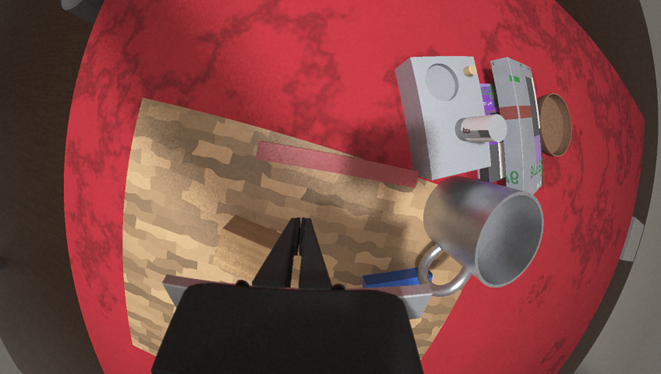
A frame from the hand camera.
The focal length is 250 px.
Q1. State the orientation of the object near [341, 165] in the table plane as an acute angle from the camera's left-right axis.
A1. approx. 11°

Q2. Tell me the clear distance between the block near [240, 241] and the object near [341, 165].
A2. approx. 2.2 in

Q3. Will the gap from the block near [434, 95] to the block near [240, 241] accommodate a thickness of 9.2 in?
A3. no

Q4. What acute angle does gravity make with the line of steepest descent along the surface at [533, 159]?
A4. approx. 67°

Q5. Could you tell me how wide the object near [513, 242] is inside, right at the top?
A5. approx. 2.8 in

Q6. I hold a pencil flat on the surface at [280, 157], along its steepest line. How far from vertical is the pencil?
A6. approx. 90°

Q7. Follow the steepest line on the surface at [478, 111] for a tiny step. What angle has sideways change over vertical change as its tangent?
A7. approx. 90°

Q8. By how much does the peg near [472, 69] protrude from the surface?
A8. approx. 0.4 in

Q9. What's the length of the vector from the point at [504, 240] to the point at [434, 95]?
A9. approx. 5.9 in

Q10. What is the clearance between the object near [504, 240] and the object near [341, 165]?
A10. approx. 1.1 in

